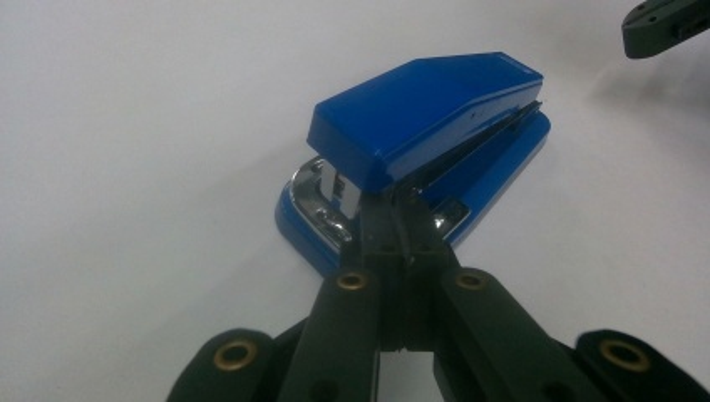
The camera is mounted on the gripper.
Could you tell me how far apart the spot at (x=576, y=171) and the spot at (x=360, y=186) really are (millimeters)? A rough figure will do.
Answer: 140 millimetres
What distance is the spot at (x=297, y=164) from the camera at (millimeters)? A rough figure will do.
Answer: 151 millimetres
I'd like the distance from the camera to the spot at (x=588, y=79). Measure in millimeters. A rough figure will do.
Answer: 225 millimetres
